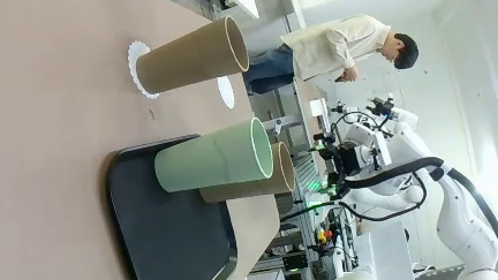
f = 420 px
the mint cup seen at (234,154) major axis length: 17.1 centimetres.
the brown cup seen at (211,52) major axis length: 16.9 centimetres.
object width the mint cup seen at (234,154): 7.2 centimetres.
